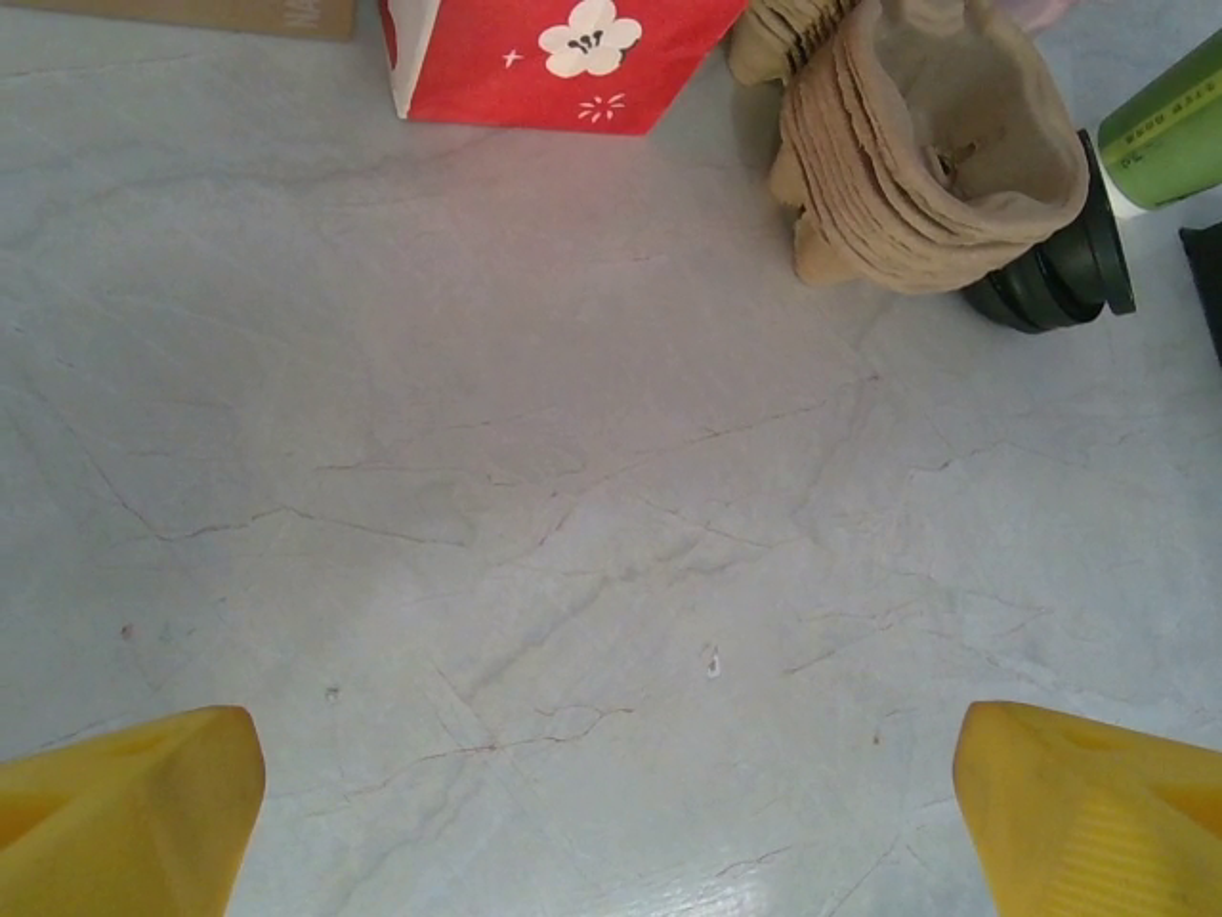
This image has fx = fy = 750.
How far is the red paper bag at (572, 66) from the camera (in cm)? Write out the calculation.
True size ≈ 11.6 cm
Opposite edges: (390, 66), (695, 66)
Size in pixels = 695 - 390 = 305 px
Depth = focal length · true size / size in pixels = 750 · 11.6 / 305 = 28.5 cm
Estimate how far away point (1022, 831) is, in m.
0.080
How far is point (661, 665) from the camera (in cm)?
27.7
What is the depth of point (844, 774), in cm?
29.5
